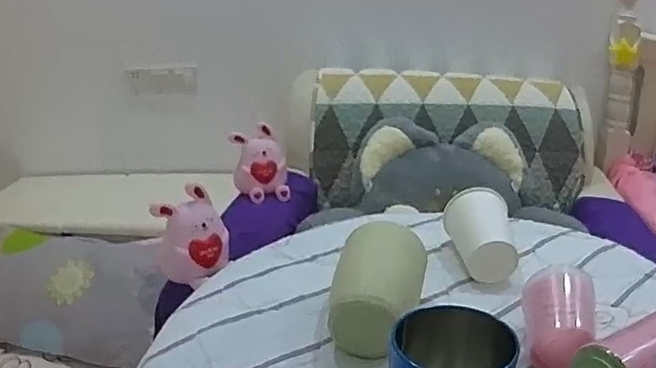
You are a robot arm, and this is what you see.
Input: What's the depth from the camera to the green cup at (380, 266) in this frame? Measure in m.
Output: 0.413 metres
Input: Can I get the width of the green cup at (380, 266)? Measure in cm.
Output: 7.0 centimetres
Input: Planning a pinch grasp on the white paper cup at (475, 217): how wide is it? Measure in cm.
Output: 5.9 centimetres
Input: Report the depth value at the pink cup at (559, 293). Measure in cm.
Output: 38.0 centimetres
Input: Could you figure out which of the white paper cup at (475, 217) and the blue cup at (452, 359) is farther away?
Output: the white paper cup
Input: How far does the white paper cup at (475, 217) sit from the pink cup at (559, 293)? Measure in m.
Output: 0.155 metres
